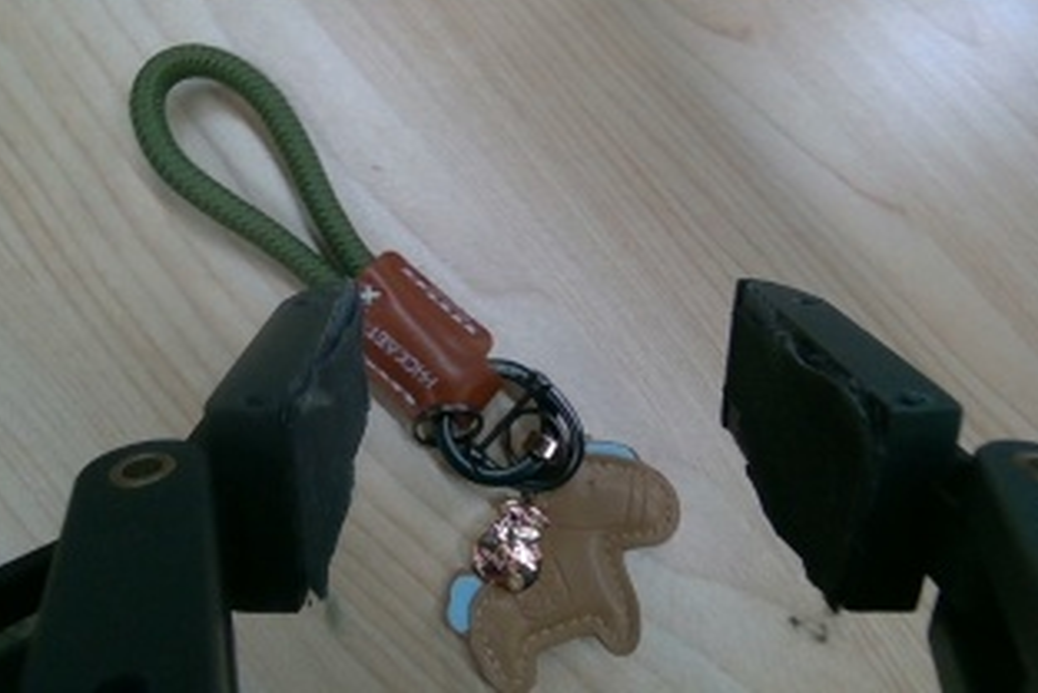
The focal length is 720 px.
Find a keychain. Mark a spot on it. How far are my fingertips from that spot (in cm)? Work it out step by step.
Where the fingertips would meet: at (546, 336), depth: about 11.2 cm
Keychain: at (591, 508), depth: about 16.0 cm
Ahead = object depth - fingertip depth = 16.0 - 11.2 = 4.8 cm
Right of the fingertips: about 1.4 cm
Down from the fingertips: about 4.1 cm
Straight-line distance = sqrt(ahead^2 + right^2 + down^2) = sqrt(4.8^2 + 1.4^2 + 4.1^2) = 6.5 cm
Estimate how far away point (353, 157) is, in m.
0.171
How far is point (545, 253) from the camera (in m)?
0.176
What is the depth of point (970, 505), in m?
0.066
